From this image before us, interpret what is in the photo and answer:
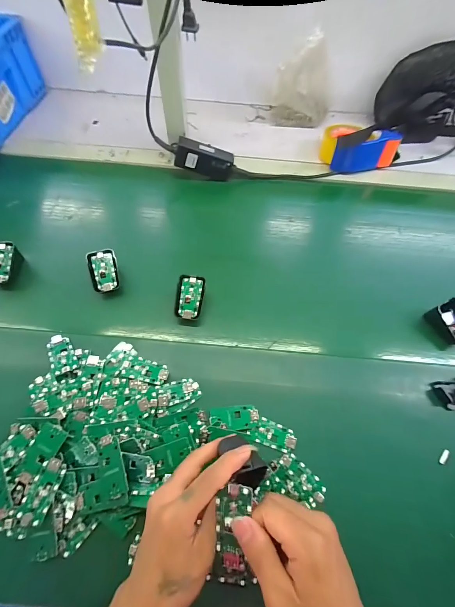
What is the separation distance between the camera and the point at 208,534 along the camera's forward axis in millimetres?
238

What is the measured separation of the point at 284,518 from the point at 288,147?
0.689m

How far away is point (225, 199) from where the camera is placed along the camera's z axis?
69.3 centimetres

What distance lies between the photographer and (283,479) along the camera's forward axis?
0.343 m

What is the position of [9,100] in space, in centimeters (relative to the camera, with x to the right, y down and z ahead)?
(-50.2, -46.8, 64.6)

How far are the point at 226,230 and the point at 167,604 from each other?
26.47 inches

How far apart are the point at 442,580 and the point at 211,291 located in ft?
2.169

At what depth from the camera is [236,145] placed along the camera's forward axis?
668 mm

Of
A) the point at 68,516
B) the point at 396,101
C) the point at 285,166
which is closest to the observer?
the point at 68,516

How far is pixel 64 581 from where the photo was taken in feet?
1.120

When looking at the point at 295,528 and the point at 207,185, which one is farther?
the point at 207,185

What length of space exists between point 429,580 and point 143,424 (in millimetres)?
370

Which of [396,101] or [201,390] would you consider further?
[396,101]

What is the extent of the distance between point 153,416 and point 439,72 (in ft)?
2.923

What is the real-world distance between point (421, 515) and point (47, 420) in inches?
18.73

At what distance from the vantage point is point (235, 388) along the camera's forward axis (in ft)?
1.276

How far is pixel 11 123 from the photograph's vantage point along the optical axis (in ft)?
2.158

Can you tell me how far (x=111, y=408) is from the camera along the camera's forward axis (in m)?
0.355

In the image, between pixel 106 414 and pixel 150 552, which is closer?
pixel 150 552

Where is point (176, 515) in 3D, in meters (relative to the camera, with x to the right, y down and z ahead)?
(-0.041, 0.168, 0.223)

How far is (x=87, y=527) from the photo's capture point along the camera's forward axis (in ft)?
1.056

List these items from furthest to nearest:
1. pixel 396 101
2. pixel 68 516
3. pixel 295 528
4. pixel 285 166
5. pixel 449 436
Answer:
pixel 396 101
pixel 285 166
pixel 449 436
pixel 68 516
pixel 295 528

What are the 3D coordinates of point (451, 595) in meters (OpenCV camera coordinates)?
(0.245, 0.319, 0.307)
